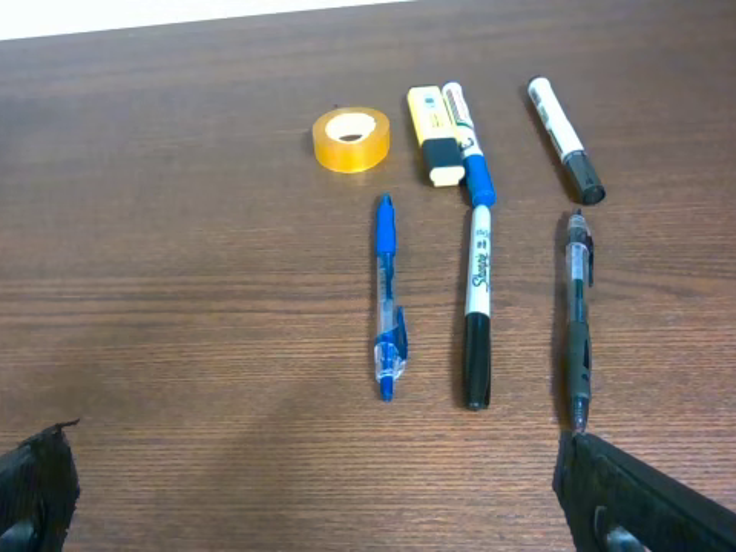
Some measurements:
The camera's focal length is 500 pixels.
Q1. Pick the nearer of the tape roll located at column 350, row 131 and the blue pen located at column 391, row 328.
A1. The blue pen.

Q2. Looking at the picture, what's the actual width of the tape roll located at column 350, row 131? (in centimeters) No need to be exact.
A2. 5 centimetres.

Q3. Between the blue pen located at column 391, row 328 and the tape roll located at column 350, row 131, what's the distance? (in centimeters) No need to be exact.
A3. 17 centimetres.

